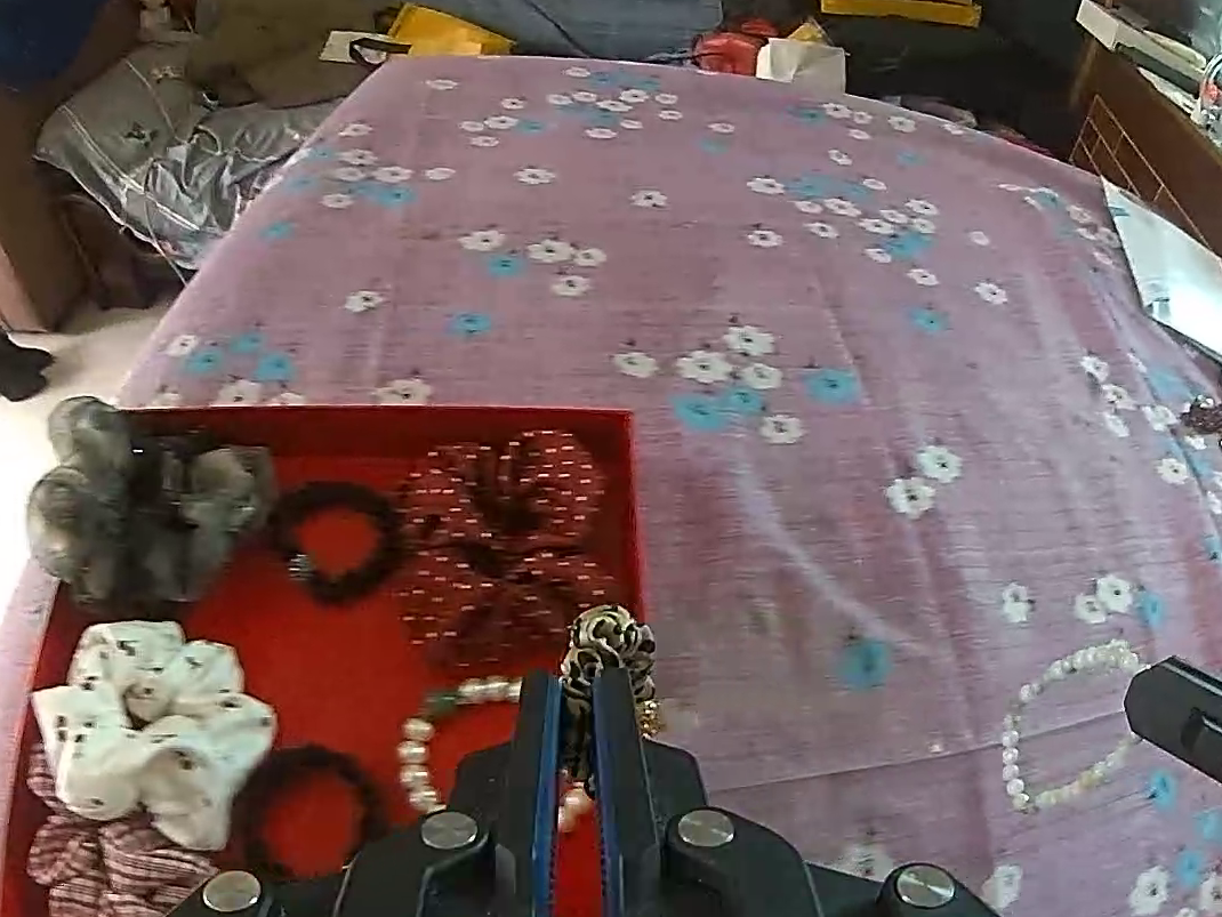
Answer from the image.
Jaw opening for the scrunchie seen at column 497, row 521? Measure in mm.
64 mm
What's the distance from my viewpoint to the floral bedspread seen at column 922, row 474? Measure in mm.
316 mm
